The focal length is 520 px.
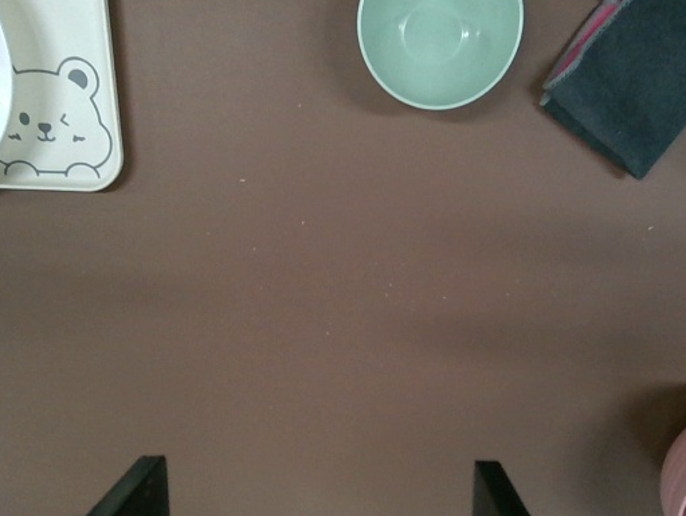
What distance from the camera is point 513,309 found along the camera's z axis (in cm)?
49.2

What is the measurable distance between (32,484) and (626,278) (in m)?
0.663

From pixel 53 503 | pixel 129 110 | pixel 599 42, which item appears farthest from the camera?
pixel 53 503

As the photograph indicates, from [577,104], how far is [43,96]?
454 mm

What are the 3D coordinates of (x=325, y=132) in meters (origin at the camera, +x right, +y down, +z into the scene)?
(-0.015, -0.109, 0.459)

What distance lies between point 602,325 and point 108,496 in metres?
0.479

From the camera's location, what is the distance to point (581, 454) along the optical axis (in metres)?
0.530

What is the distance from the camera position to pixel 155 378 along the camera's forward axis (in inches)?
20.99

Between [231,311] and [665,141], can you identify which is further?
[231,311]

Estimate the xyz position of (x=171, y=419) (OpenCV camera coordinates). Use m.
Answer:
(-0.182, 0.171, 0.546)

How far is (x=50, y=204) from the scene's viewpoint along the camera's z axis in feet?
1.611

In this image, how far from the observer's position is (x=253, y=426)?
54.3 centimetres

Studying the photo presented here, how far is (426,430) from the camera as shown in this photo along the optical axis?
53.3 centimetres

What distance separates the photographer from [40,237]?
49.9 cm

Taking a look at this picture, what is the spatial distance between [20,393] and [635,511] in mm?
673

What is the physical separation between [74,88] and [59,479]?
0.415m

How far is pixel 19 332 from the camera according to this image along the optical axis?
0.525m

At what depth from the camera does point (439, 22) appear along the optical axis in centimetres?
41.9

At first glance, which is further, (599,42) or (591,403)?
(591,403)

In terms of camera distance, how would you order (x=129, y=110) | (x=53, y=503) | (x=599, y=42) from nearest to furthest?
(x=599, y=42)
(x=129, y=110)
(x=53, y=503)

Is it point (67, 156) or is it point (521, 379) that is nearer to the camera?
point (67, 156)

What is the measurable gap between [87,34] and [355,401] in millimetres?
411

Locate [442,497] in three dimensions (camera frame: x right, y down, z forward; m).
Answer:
(0.109, 0.264, 0.555)
